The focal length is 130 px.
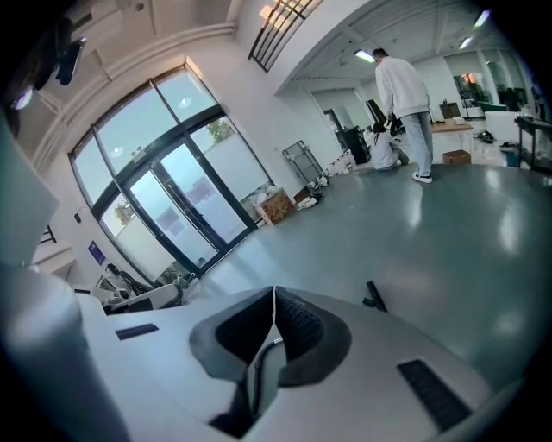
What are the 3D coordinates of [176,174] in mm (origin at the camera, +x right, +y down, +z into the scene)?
(-1871, -889, 2017)

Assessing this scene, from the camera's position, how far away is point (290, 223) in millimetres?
2196

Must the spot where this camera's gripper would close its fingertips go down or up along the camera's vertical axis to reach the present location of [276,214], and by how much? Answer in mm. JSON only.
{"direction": "up", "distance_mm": 197}

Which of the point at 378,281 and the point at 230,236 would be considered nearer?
the point at 378,281

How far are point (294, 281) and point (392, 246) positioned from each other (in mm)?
909

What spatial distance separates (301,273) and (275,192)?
164.1cm

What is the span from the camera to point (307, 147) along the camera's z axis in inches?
102.82

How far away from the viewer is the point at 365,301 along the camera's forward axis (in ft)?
2.122

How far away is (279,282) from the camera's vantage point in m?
1.259

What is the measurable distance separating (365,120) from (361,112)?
1.193ft

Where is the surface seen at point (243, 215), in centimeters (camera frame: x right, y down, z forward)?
(-67.4, -13.8, 267.8)

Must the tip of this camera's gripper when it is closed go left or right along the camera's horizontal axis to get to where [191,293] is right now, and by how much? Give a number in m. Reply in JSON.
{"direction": "left", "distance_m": 1.551}

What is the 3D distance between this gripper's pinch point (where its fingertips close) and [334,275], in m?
1.070

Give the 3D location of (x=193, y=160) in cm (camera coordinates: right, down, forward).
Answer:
(-157.6, -118.8, 211.4)

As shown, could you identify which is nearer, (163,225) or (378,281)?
(378,281)

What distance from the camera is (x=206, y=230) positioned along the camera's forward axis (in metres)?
2.401

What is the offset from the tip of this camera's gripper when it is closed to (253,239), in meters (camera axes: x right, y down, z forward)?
(-0.437, 0.294, 2.406)

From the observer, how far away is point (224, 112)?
216.5 centimetres

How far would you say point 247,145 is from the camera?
99.79 inches

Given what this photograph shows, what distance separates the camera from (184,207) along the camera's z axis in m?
2.165

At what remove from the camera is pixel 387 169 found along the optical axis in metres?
1.619

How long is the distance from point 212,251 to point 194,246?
0.382 meters

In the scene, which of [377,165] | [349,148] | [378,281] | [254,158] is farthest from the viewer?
[349,148]

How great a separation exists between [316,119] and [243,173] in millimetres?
2461

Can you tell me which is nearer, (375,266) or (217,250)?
(375,266)

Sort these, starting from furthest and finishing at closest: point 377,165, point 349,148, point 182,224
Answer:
1. point 349,148
2. point 182,224
3. point 377,165

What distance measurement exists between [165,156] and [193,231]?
5.133ft
